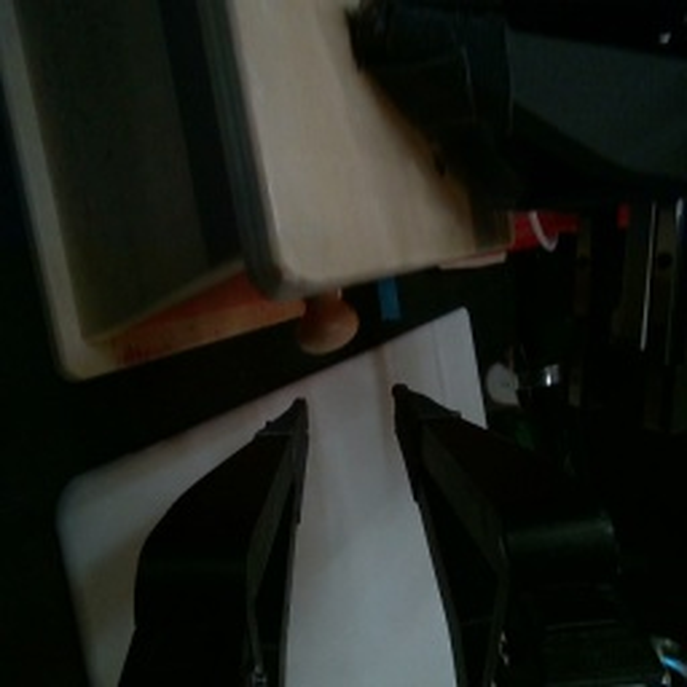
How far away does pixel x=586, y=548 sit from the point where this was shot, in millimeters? around 73mm
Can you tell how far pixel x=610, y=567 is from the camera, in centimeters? around 7.3cm
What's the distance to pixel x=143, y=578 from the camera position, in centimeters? around 6.9cm
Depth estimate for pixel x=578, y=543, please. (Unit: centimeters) around 7.3cm
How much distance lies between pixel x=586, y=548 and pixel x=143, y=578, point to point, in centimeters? around 7.6cm
